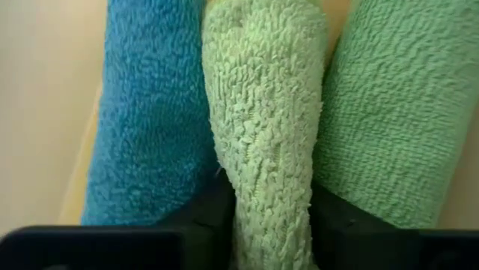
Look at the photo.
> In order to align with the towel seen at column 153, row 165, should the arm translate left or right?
left
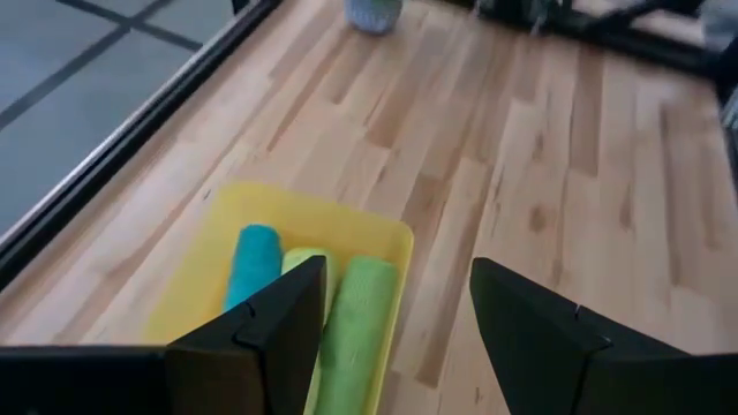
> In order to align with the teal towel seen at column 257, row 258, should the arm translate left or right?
left
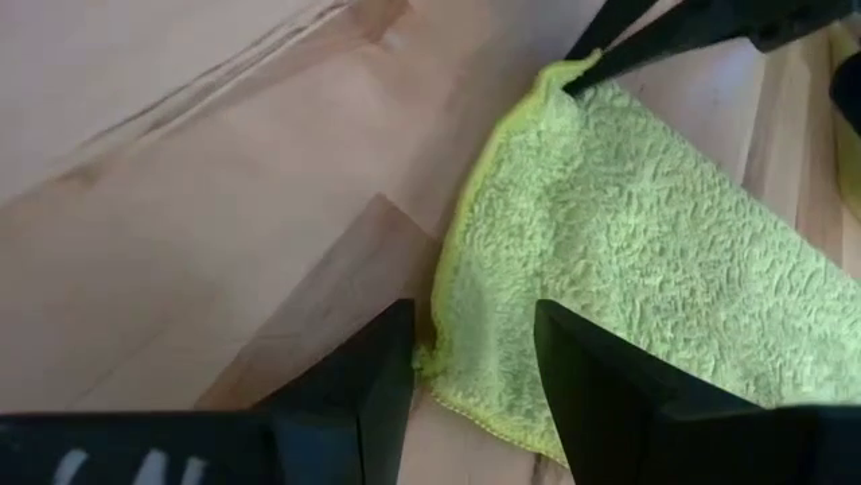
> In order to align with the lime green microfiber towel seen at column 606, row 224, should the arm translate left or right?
right
